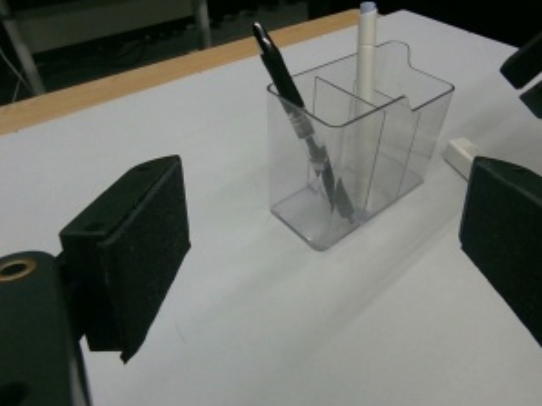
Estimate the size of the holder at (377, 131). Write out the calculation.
True span: about 14.5 cm
Opposite edges: (270, 187), (430, 76)
Apparent span = sqrt((430 - 270)^2 + (187 - 76)^2) = 195 px
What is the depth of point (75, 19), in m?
1.496
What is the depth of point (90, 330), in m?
0.076
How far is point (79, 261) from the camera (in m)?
0.071
